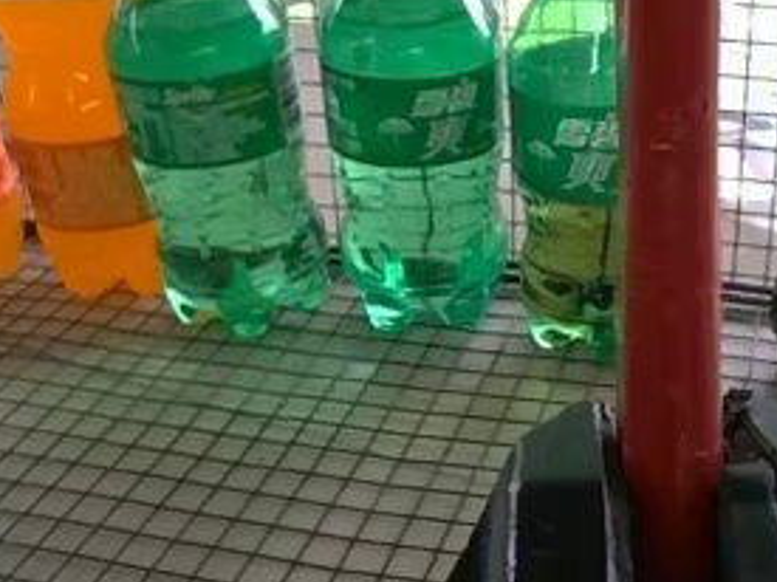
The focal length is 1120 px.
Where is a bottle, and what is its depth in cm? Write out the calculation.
Pixel: (411, 29)
Edge pixels: (325, 93), (495, 84)
Apparent size = sqrt((495 - 325)**2 + (93 - 84)**2) = 170 px
Physical size ~ 5.5 cm
Depth = focal length * physical size / apparent size = 1120 * 5.5 / 170 = 36.2 cm
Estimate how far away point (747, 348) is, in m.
0.39
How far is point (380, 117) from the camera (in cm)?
35.7
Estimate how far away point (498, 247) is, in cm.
40.2
